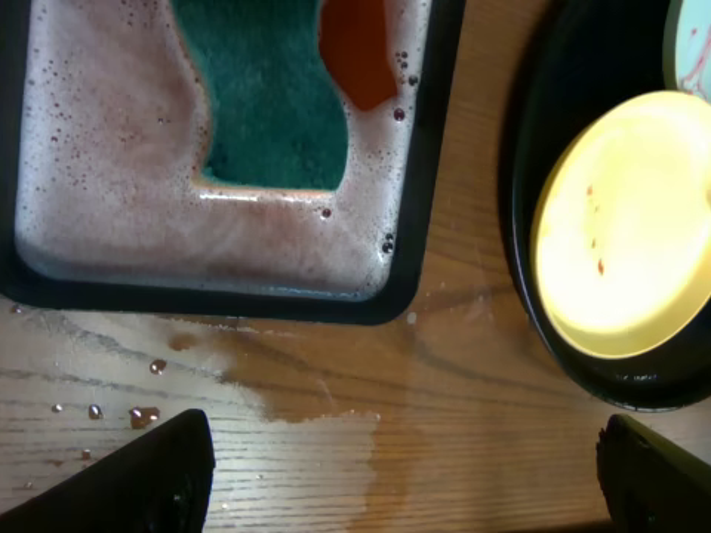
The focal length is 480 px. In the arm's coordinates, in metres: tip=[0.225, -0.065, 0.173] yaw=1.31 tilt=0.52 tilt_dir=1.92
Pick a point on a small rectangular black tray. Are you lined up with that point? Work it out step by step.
Small rectangular black tray: at (39, 290)
Where the gripper would land: (263, 280)
Error right in the picture ≈ -0.096 m
Error up in the picture ≈ 0.002 m
Picture right, in the arm's axes = (cos(yaw), sin(yaw)) = (cos(1.31), sin(1.31)) = (0.258, 0.966)
Picture up, in the arm's axes = (-sin(yaw), cos(yaw)) = (-0.966, 0.258)
Move = error right × picture right + error up × picture up = -0.096 × (0.258, 0.966) + 0.002 × (-0.966, 0.258) = (-0.027, -0.092) m
New position = tip + move = (0.225, -0.065) + (-0.027, -0.092) = (0.198, -0.157) m
Distance to move = √((-0.027)² + (-0.092)²) = 0.096 m
Lined up (within 0.02 m)? 0.096 ≥ 0.02, so no
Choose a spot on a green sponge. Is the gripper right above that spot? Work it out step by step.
Green sponge: at (279, 120)
Where the gripper would land: (263, 280)
Error right in the picture ≈ 0.008 m
Error up in the picture ≈ 0.080 m
Picture right, in the arm's axes = (cos(yaw), sin(yaw)) = (cos(1.31), sin(1.31)) = (0.258, 0.966)
Picture up, in the arm's axes = (-sin(yaw), cos(yaw)) = (-0.966, 0.258)
Move = error right × picture right + error up × picture up = 0.008 × (0.258, 0.966) + 0.080 × (-0.966, 0.258) = (-0.075, 0.028) m
New position = tip + move = (0.225, -0.065) + (-0.075, 0.028) = (0.150, -0.037) m
Distance to move = √((-0.075)² + 0.028²) = 0.080 m
Lined up (within 0.02 m)? 0.080 ≥ 0.02, so no
